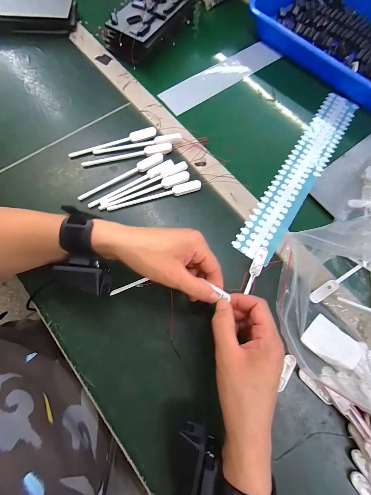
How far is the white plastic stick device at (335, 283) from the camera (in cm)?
30.7
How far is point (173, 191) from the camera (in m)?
0.336
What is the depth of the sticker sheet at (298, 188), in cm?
37.6
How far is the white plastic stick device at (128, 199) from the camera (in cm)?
34.0
